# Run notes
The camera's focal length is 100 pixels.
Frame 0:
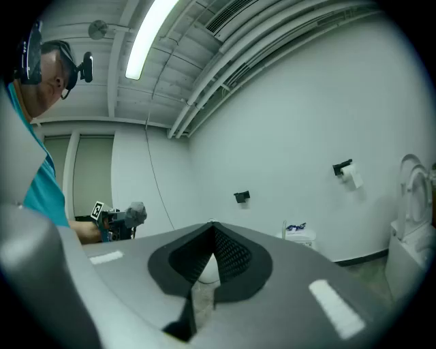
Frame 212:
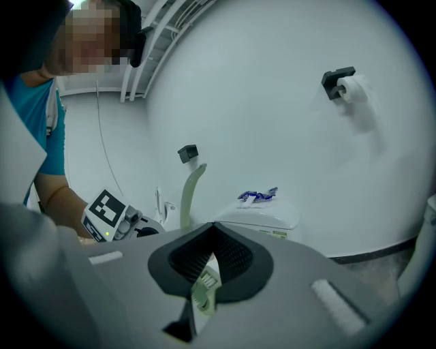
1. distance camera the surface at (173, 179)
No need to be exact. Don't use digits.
One hundred thirty-one centimetres
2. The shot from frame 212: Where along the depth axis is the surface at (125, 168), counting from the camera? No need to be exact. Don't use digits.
One hundred thirty centimetres
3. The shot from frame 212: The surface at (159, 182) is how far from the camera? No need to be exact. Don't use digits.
One hundred sixty-three centimetres
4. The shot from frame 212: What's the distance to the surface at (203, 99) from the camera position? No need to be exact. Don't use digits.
Seventy-three centimetres
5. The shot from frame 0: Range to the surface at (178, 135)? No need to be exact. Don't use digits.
Two hundred five centimetres
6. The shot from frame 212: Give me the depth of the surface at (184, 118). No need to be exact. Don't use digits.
Ninety-two centimetres
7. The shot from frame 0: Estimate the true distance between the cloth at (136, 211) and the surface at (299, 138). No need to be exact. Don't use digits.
One hundred thirty centimetres
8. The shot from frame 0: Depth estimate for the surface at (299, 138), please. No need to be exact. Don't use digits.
Eighty-three centimetres
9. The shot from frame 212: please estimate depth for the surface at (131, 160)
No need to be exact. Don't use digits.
One hundred thirty-eight centimetres
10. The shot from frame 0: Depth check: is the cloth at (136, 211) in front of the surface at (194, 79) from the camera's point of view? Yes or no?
Yes
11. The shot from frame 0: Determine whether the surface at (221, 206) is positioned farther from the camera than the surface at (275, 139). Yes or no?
Yes
